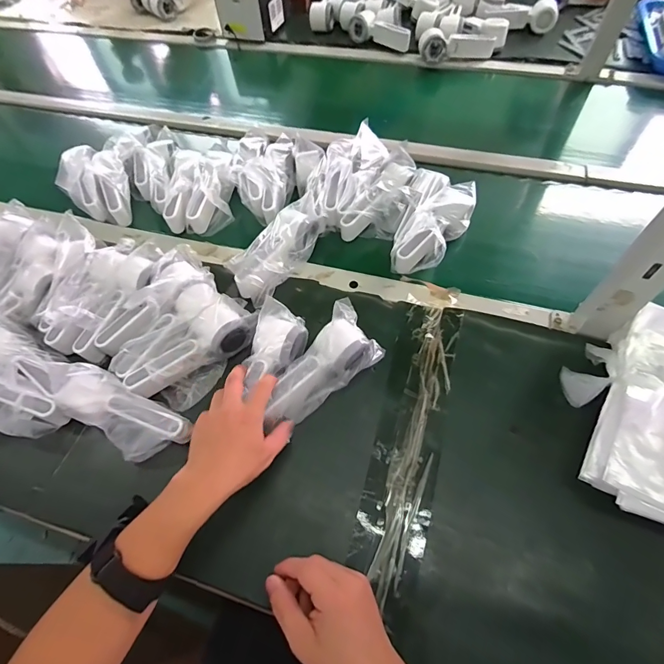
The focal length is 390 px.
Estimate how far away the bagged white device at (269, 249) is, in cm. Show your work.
Edges: (239, 294), (319, 216)
Actual span ≈ 17.0 cm
Span in the image = √((319 − 239)² + (294 − 216)²) = 112 px
Distance from the camera = focal length × actual span / span in the image = 390 × 17.0 / 112 = 59.2 cm
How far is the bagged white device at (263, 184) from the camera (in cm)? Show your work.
Edges: (260, 136), (260, 223)
Actual span ≈ 15.6 cm
Span in the image = 223 − 136 = 87 px
Distance from the camera = focal length × actual span / span in the image = 390 × 15.6 / 87 = 69.9 cm
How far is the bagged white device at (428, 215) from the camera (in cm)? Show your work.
Edges: (439, 173), (408, 275)
Actual span ≈ 16.7 cm
Span in the image = √((439 − 408)² + (275 − 173)²) = 107 px
Distance from the camera = focal length × actual span / span in the image = 390 × 16.7 / 107 = 60.9 cm
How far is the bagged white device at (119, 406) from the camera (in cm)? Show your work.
Edges: (49, 364), (183, 443)
Actual span ≈ 19.1 cm
Span in the image = √((183 − 49)² + (443 − 364)²) = 156 px
Distance from the camera = focal length × actual span / span in the image = 390 × 19.1 / 156 = 47.8 cm
